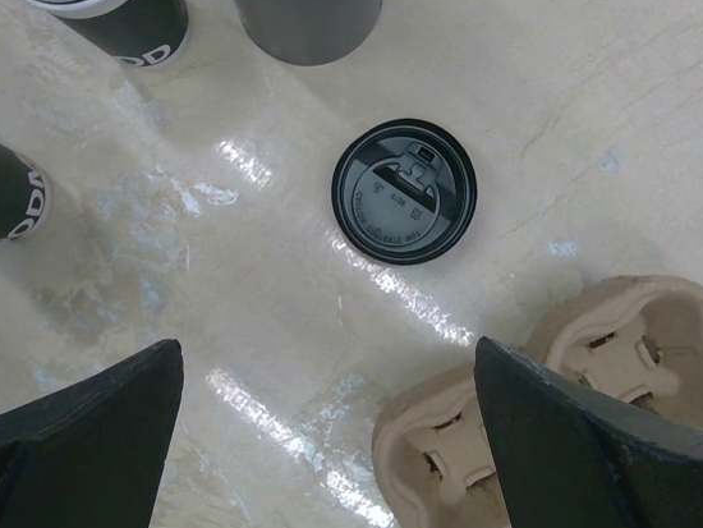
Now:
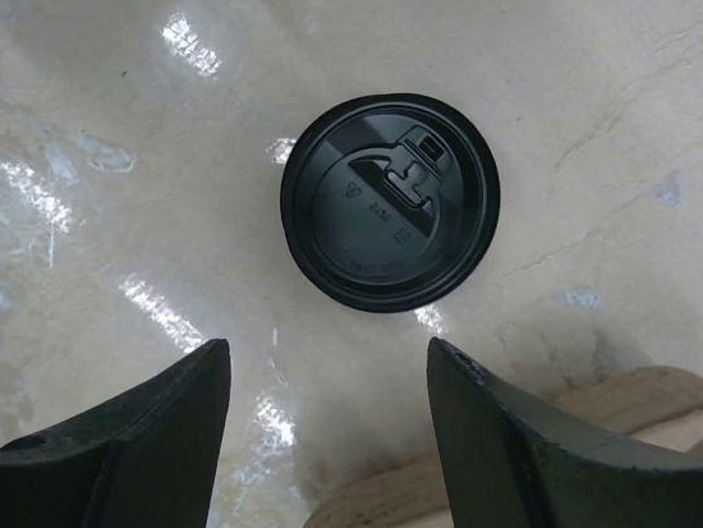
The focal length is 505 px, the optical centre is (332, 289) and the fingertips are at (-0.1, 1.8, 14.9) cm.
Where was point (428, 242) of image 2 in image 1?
[435, 216]
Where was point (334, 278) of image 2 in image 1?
[375, 250]
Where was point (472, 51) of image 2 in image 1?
[446, 93]
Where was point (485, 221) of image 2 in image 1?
[470, 195]
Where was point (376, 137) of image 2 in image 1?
[388, 152]
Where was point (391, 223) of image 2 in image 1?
[407, 206]
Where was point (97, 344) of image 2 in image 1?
[220, 322]
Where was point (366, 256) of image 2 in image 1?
[394, 231]
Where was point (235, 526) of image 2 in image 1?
[327, 454]
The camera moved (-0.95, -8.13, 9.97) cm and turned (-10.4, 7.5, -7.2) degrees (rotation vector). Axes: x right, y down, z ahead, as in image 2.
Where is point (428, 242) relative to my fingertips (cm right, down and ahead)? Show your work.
Match in image 1: (435, 216)
Lens distortion: small
With the camera's turn undone = (435, 216) rotated by (10.4, -7.5, 7.2) degrees = (385, 131)
Shift in y = 131 − 242 = -111 px
Pixels from centre = 131 − 289 = -158 px
Depth = (focal length × move down − pixels from centre × move ahead) ÷ shift = (505 × (-8.13) − (-158) × 9.97) ÷ (-111) = (-4105.65 − (-1575.26)) ÷ (-111) = -2530.39 ÷ (-111) = 22.8 cm
Right of the camera = (x − centre x) × depth ÷ focal length = (428 − 332) × 22.8 ÷ 505 = 4.3 cm
Down from the camera = (y − centre y) × depth ÷ focal length = (242 − 289) × 22.8 ÷ 505 = -2.1 cm
Offset = (right, down, depth) − fingertips = (4.3, -2.1, 22.8) − (-0.1, 1.8, 14.9) = (4.4, -3.9, 7.9) cm
If I closed now, would that point be between the fingertips? no
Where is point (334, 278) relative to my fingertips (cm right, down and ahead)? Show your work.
Match in image 1: (375, 250)
Lens distortion: small
With the camera's turn undone = (375, 250) rotated by (10.4, -7.5, 7.2) degrees = (320, 158)
Shift in y = 158 − 278 = -120 px
Pixels from centre = 158 − 289 = -131 px
Depth = (focal length × move down − pixels from centre × move ahead) ÷ shift = (505 × (-8.13) − (-131) × 9.97) ÷ (-120) = (-4105.65 − (-1306.07)) ÷ (-120) = -2799.58 ÷ (-120) = 23.3 cm
Right of the camera = (x − centre x) × depth ÷ focal length = (334 − 332) × 23.3 ÷ 505 = 0.1 cm
Down from the camera = (y − centre y) × depth ÷ focal length = (278 − 289) × 23.3 ÷ 505 = -0.5 cm
Offset = (right, down, depth) − fingertips = (0.1, -0.5, 23.3) − (-0.1, 1.8, 14.9) = (0.2, -2.3, 8.4) cm
If I closed now, would that point be between the fingertips? no
